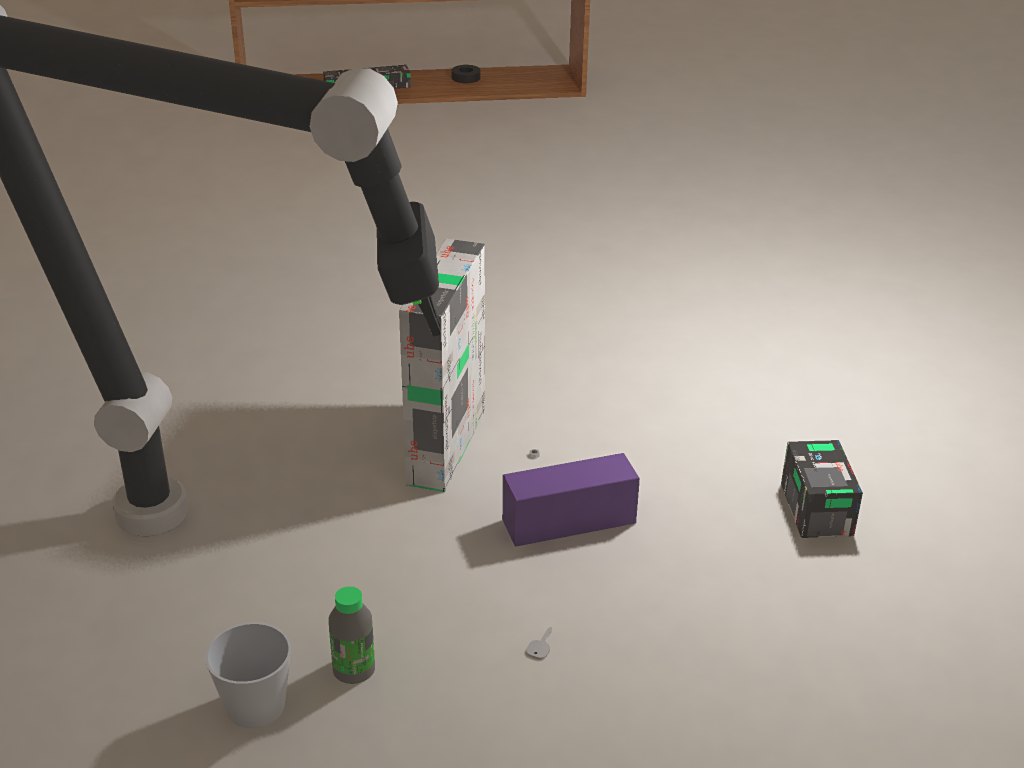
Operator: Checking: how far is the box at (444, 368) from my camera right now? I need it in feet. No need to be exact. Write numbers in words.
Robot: Six feet
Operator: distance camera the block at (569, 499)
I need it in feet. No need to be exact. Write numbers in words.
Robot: Six feet
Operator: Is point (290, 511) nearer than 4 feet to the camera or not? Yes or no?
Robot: No
